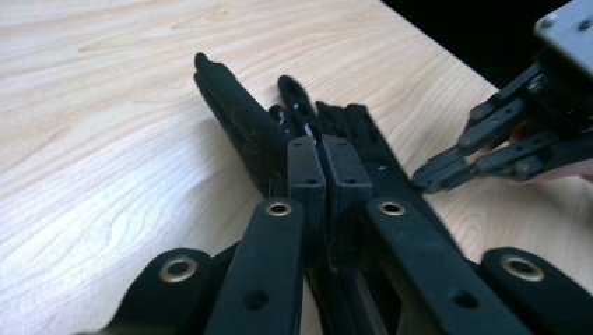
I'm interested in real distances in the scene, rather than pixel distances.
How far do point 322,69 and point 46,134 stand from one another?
231 mm

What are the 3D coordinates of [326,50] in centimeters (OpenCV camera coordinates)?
(3.4, -12.5, 32.6)

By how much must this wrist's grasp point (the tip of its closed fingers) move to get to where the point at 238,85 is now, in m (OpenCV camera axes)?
(-0.045, -0.056, 0.070)

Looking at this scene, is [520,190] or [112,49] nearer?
[112,49]

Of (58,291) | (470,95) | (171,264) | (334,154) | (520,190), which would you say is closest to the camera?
(171,264)

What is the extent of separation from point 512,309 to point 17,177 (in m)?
0.220

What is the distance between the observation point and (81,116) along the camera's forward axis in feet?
0.639

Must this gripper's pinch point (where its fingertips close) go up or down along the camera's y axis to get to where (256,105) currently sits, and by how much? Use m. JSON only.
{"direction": "up", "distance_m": 0.041}

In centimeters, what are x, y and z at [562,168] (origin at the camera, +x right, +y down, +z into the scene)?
(17.5, 0.1, 19.6)

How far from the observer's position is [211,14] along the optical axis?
11.75 inches

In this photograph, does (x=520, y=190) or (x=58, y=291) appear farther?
(x=520, y=190)

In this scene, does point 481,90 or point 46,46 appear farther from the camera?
point 481,90

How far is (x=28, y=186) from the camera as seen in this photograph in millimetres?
162

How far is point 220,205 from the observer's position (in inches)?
7.46

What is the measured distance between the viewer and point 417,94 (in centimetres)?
33.5

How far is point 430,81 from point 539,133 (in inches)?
7.16

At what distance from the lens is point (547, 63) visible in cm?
18.2

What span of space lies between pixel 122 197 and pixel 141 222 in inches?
0.79

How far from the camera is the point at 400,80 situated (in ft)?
1.115

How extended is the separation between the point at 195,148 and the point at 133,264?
82 millimetres

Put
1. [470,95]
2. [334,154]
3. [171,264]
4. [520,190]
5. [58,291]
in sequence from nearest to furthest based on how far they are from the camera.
1. [171,264]
2. [334,154]
3. [58,291]
4. [520,190]
5. [470,95]

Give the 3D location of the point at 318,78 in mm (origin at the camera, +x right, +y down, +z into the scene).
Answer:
(23, -86, 295)

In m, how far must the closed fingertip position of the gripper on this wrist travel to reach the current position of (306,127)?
0.127

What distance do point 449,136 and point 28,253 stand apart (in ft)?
1.118

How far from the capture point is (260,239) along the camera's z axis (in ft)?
0.216

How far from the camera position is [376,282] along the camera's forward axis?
0.074 metres

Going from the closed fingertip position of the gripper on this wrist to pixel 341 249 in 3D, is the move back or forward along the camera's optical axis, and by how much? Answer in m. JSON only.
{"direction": "back", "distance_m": 0.025}
